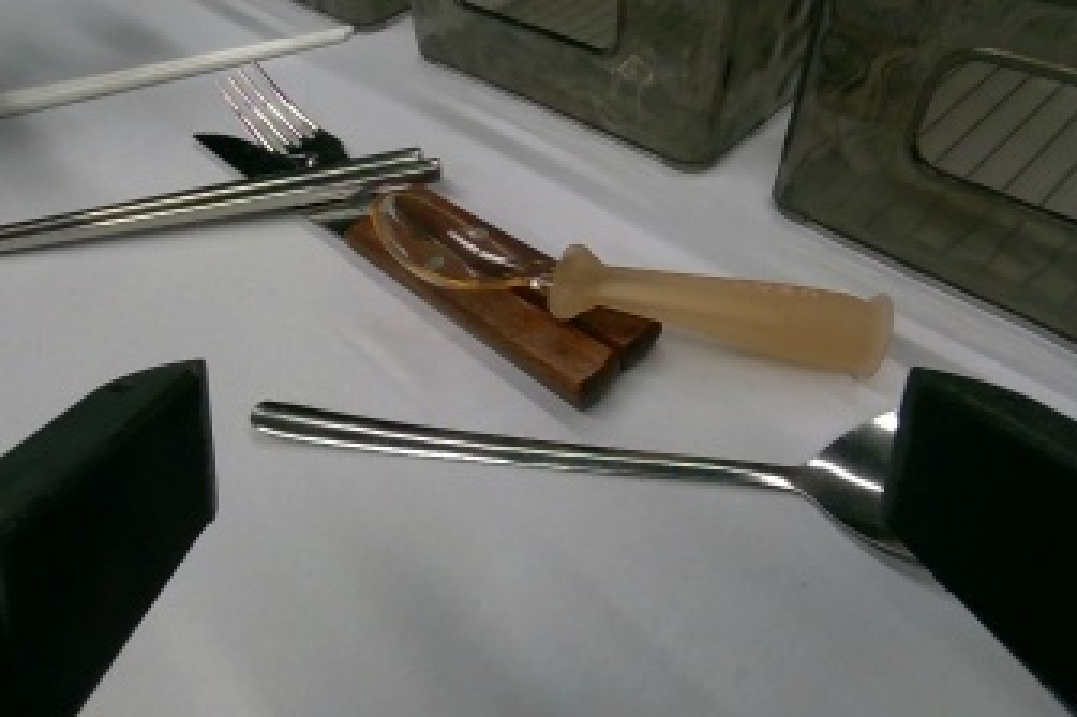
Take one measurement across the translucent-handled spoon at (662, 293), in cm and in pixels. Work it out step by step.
Physical span ≈ 13.3 cm
Edges: (379, 230), (884, 343)
Span in pixels = √((884 − 379)² + (343 − 230)²) = 517 px
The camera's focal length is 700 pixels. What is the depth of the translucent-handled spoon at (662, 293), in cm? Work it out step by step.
Depth = focal length × physical span ÷ span in pixels = 700 × 13.3 ÷ 517 = 18.0 cm
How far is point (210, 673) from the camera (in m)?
0.140
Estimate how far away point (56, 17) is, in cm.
39.4
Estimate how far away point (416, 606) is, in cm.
14.4
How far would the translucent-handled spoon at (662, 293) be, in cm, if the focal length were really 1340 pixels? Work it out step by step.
Depth = focal length × physical span ÷ span in pixels = 1340 × 13.3 ÷ 517 = 34.5 cm
